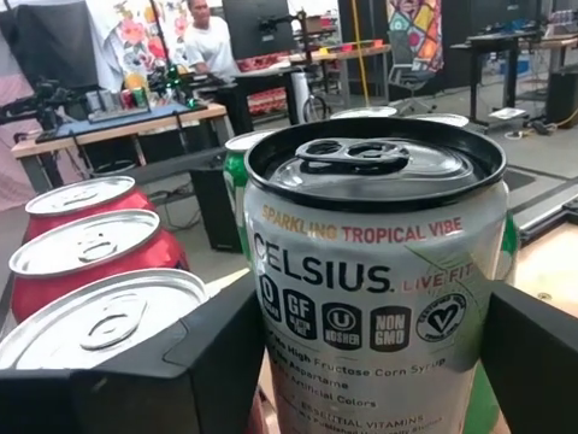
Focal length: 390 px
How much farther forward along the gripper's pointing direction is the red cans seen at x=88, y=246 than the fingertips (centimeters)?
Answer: 3.9 cm
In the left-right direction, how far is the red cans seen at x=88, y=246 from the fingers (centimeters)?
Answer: left: 10.4 cm
